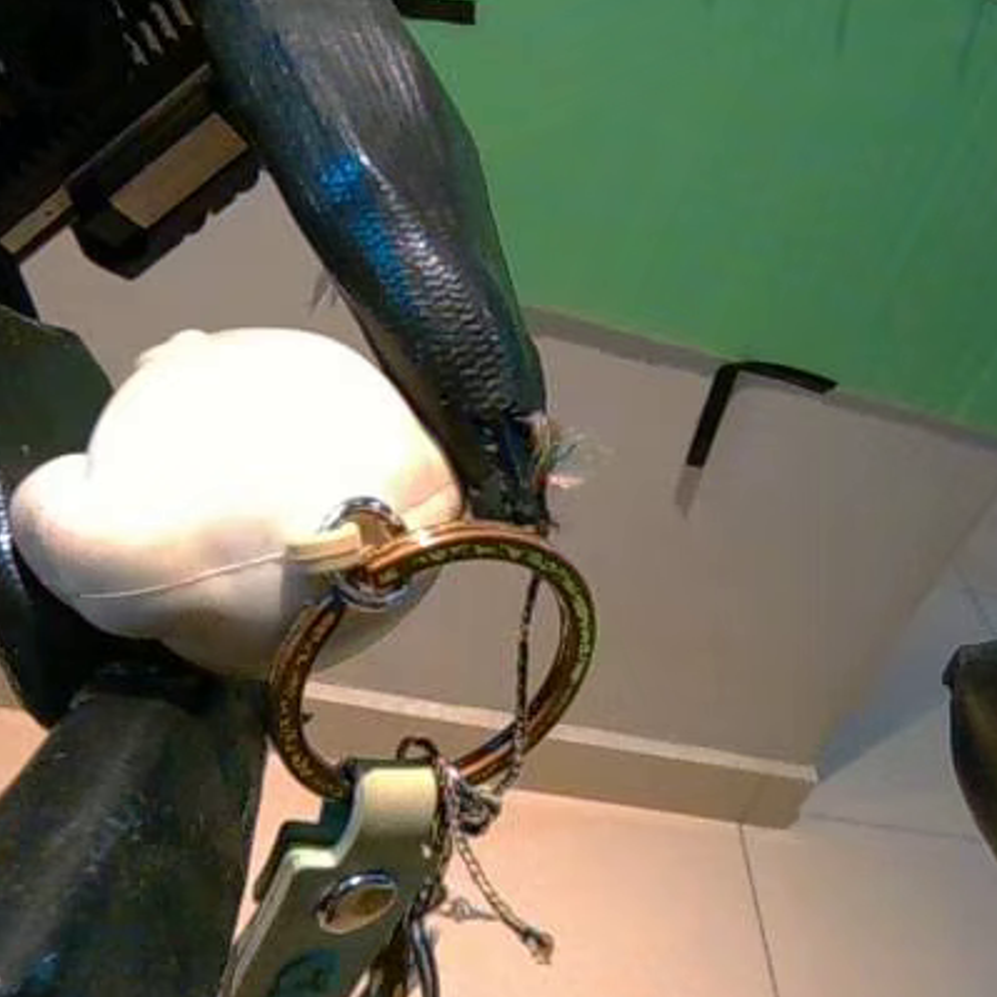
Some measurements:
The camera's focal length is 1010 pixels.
Q: open gripper how much for the cream plush keychain? Tell me briefly.
A: Edge to edge, the cream plush keychain spans 3.2 cm.
Q: Give the depth of the cream plush keychain relative to the camera. Use a full sentence.
A: The cream plush keychain lies at roughly 7.9 cm from the camera.
Q: How far would I have to move to get from the green board seen at (875, 186) to the cream plush keychain seen at (193, 533) in a straight line? Use a full sentence.
A: From the green board seen at (875, 186) to the cream plush keychain seen at (193, 533) it is 76.1 cm.
